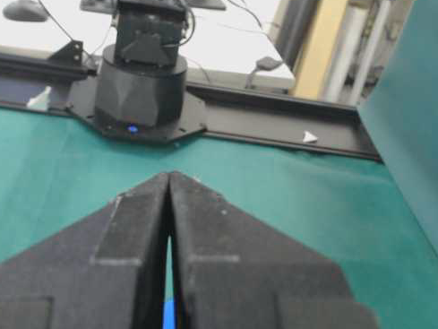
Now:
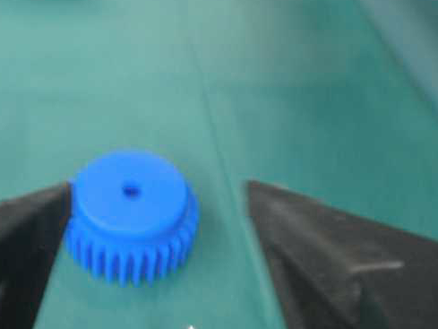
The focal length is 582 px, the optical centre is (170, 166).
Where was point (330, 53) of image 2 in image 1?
[373, 234]
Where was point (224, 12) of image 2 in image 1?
[282, 186]
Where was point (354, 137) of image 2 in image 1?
[390, 310]
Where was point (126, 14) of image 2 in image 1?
[199, 177]
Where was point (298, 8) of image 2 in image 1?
[347, 192]
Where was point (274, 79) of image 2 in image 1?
[322, 249]
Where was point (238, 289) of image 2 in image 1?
out of view
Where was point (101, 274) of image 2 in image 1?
out of view
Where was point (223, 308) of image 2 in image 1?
out of view
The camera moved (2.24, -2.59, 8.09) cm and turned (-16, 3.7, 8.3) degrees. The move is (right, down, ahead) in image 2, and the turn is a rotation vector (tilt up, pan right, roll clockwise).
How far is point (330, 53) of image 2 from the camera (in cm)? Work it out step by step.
In image 1: (373, 234)
Lens distortion: small
With the camera's turn undone = (373, 234) rotated by (16, -3.7, -8.3) degrees = (330, 44)
Parallax in y = 44 - 53 = -9 px, too small to triangulate
Estimated depth: about 58.4 cm
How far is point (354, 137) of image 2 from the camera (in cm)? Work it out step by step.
In image 1: (390, 310)
Lens distortion: small
With the camera's turn undone = (390, 310) rotated by (16, -3.7, -8.3) degrees = (350, 115)
Parallax in y = 115 - 137 = -22 px
Pixels from centre = 115 - 166 = -51 px
Depth = (focal length * move down - pixels from centre * move ahead) / parallax = (582 * (-2.59) - (-51) * 8.09) / (-22) = (-1507.38 - (-412.59)) / (-22) = -1094.79 / (-22) = 49.8 cm
